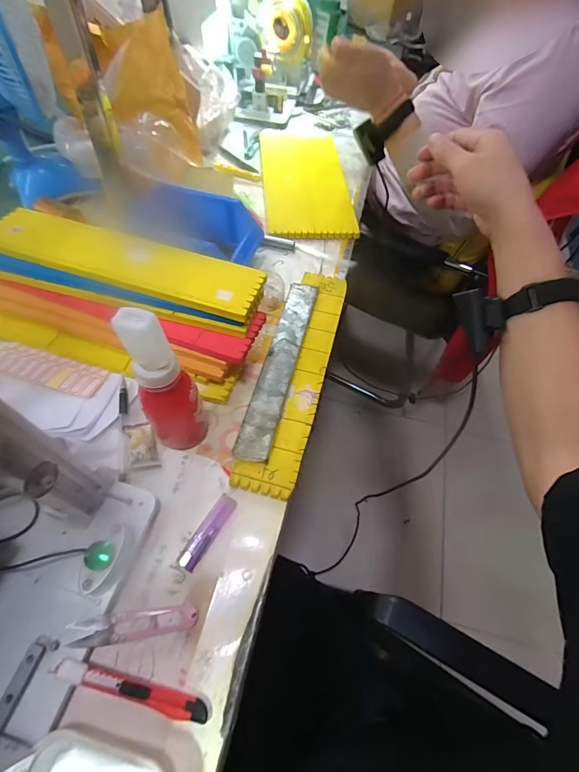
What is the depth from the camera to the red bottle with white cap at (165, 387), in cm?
33.8
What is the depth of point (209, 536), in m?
0.36
